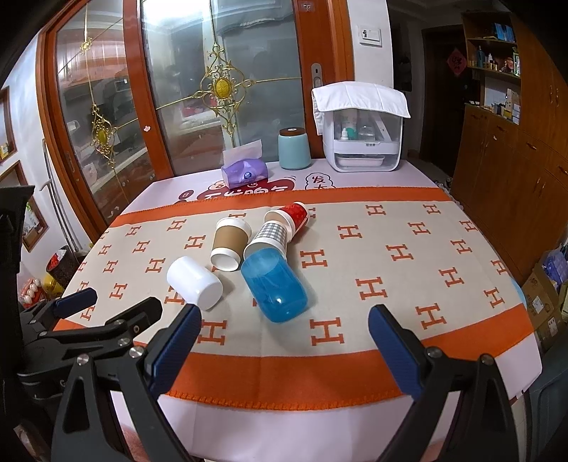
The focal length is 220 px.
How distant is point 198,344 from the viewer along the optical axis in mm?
289

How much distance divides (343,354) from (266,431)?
14.5cm

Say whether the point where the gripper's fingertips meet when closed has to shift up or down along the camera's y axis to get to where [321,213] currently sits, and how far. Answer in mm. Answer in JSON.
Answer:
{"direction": "up", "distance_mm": 112}

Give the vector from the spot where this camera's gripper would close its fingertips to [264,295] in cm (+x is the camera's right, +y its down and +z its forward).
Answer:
(-3.0, 3.6, 17.1)

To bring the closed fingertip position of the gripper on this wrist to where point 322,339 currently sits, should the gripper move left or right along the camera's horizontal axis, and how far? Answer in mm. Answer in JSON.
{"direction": "right", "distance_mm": 51}

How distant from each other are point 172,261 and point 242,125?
60.6 cm

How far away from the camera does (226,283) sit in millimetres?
379

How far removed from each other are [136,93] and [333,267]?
97.5cm

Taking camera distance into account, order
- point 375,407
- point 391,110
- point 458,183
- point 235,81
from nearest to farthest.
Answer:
point 375,407 < point 391,110 < point 235,81 < point 458,183

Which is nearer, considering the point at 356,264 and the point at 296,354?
the point at 296,354

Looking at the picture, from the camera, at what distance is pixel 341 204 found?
53.0 centimetres

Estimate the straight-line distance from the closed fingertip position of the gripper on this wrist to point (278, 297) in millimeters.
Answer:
167

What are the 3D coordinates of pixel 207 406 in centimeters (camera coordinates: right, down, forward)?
(-10.2, 21.3, 21.6)

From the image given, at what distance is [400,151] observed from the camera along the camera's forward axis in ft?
2.010

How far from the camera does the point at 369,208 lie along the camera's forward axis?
51.1 cm

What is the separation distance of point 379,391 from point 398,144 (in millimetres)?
692

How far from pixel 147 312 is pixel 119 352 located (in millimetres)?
54

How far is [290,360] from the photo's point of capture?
264 millimetres

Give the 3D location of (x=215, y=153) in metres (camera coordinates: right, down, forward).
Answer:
(-0.293, -0.383, 0.827)

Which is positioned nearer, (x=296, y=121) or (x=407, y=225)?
(x=407, y=225)

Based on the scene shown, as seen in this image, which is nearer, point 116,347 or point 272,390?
point 116,347

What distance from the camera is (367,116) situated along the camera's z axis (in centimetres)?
55.7

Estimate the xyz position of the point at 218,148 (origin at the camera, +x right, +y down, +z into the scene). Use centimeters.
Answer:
(-27.4, -40.1, 81.1)

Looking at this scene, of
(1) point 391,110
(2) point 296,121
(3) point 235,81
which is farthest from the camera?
(2) point 296,121

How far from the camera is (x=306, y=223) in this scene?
457mm

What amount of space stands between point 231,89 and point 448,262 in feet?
2.836

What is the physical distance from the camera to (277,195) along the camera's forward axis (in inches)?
23.49
